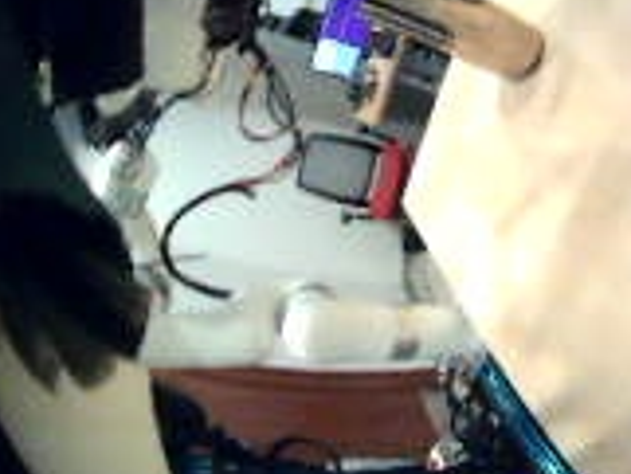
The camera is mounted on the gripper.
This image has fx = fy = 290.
Answer this for the image: point (303,123) closer to the camera than point (374,417)? Yes or no?
No.
How far away from the viewer does point (405,237) sit?
2.60 m.
the camera and point (327,209) more than 4.2 m apart? Yes or no?
No.
Tell me how far into the scene point (413,244) sits, measured from the camera.
2.55 m.
How far into the scene is point (417,287), counting from the camera?
2.34 m.
How far away does point (299,60) sit from the point where this was shot?
2.41 m.
Length of the straight line joining point (303,123) and point (413,244)?
1.48 m.
